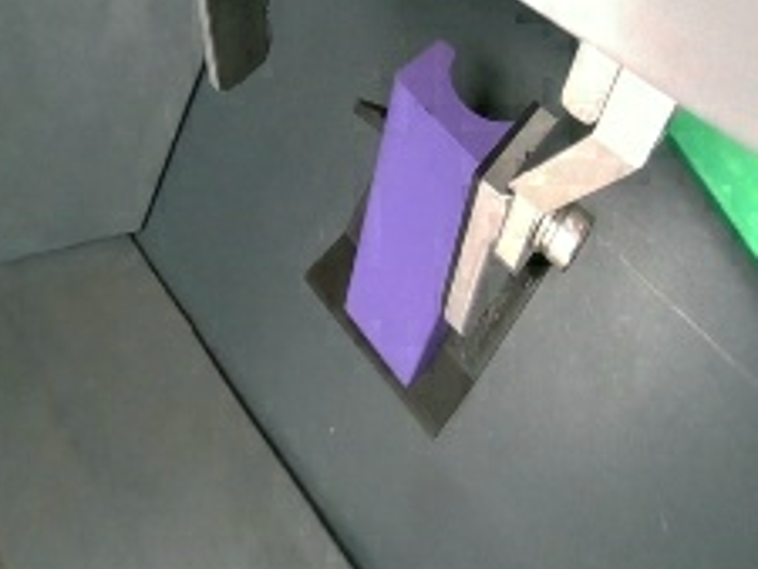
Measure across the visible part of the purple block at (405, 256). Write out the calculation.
True size ≈ 14.5 cm
Endpoints: (377, 350), (454, 95)
Size in the image = √((454 − 377)² + (350 − 95)²) = 266 px
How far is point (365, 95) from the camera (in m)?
0.375
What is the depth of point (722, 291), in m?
0.276
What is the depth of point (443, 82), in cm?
23.5
